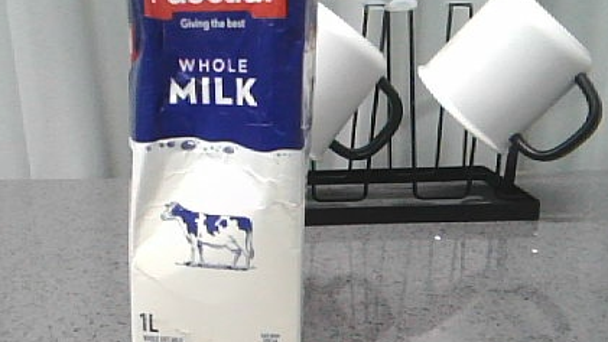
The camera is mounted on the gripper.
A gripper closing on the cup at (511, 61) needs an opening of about 117 mm.
